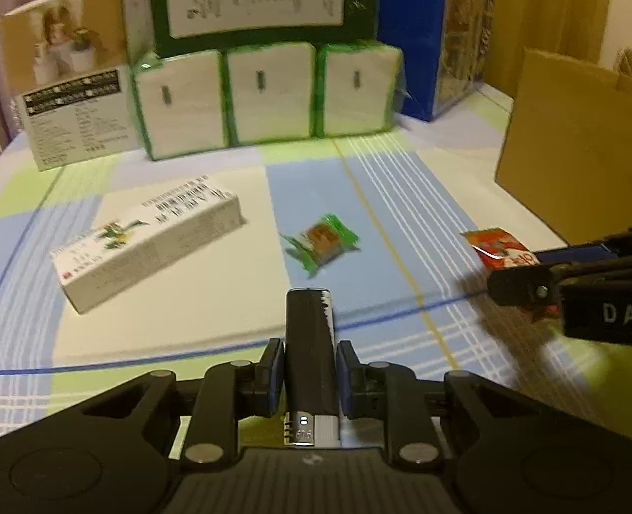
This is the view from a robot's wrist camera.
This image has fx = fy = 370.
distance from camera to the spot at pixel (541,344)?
The spot at pixel (541,344) sits 0.183 m from the camera.
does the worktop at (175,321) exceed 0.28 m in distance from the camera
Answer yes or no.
no
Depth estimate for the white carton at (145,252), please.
From where the picture was taken, the white carton at (145,252) is about 0.204 m away.
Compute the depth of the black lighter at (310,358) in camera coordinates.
The z-distance from the camera to the black lighter at (310,358) is 0.149 m.
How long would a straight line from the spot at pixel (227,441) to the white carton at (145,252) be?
The real-world distance between the spot at pixel (227,441) and the white carton at (145,252) is approximately 0.168 m.
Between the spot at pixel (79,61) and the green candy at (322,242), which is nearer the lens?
Between the spot at pixel (79,61) and the green candy at (322,242), the nearer to the camera turns out to be the green candy at (322,242).
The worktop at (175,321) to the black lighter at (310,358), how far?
The distance from the worktop at (175,321) to the black lighter at (310,358) is 0.087 m.
